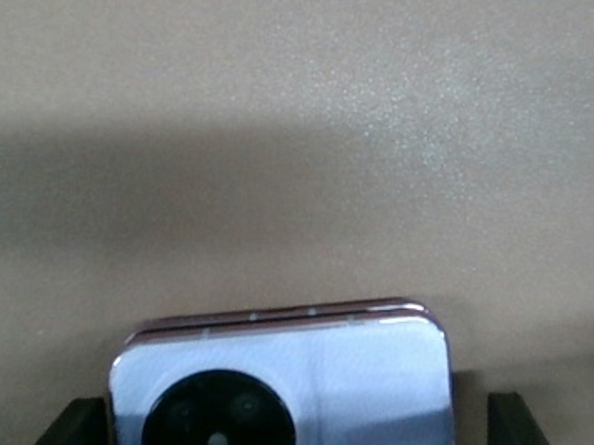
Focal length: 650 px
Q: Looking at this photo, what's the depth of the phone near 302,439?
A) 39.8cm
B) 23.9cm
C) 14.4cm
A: C
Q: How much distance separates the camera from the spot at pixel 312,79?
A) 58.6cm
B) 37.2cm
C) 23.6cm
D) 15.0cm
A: D
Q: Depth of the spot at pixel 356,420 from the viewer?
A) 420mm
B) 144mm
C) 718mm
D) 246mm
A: B
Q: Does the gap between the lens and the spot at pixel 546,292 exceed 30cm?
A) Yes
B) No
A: B
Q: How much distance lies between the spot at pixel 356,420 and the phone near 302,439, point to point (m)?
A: 0.012m.
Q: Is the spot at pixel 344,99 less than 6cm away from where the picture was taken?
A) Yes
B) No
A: B
